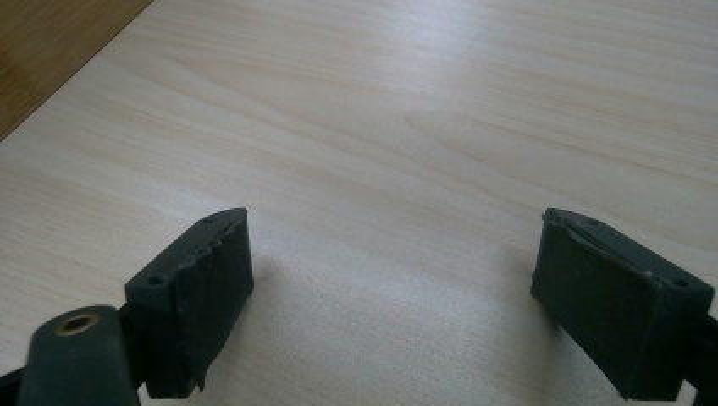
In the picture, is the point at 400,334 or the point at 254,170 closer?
the point at 400,334

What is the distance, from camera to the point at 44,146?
5.07 inches

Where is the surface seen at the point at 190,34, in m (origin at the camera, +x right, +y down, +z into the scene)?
(-0.072, -0.073, 0.158)

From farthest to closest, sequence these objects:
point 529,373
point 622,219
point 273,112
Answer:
point 273,112 > point 622,219 > point 529,373

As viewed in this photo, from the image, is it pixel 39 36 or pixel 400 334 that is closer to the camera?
pixel 400 334

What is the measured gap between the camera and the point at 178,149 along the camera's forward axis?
5.06 inches

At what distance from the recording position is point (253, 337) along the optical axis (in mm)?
99

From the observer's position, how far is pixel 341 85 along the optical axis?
0.471 feet

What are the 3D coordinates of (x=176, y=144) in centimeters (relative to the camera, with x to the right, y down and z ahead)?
(-6.4, -2.1, 13.0)

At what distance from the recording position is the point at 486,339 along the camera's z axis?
0.10m

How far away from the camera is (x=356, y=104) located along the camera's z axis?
13.9cm

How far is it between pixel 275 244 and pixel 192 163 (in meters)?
0.04

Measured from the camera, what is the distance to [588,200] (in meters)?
0.12

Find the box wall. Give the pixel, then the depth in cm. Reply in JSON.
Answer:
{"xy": [51, 51], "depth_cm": 13.2}

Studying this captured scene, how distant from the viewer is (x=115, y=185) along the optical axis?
0.399 ft

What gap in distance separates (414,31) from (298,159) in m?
0.08

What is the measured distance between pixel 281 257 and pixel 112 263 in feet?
0.17

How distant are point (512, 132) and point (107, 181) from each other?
0.14m
